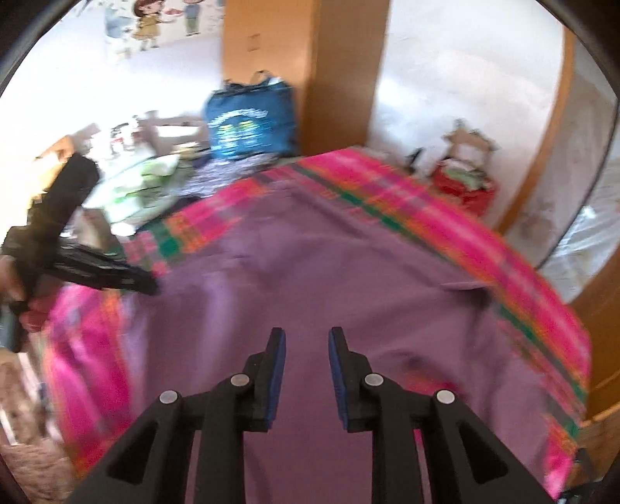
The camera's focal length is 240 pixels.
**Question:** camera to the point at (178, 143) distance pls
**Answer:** 1036mm

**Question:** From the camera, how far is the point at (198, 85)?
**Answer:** 1071mm

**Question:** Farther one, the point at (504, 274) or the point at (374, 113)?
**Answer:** the point at (374, 113)

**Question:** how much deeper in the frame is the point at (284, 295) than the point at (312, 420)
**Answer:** 73mm

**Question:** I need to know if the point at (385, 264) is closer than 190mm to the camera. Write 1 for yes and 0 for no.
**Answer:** 0

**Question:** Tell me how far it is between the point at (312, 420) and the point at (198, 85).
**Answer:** 1767mm

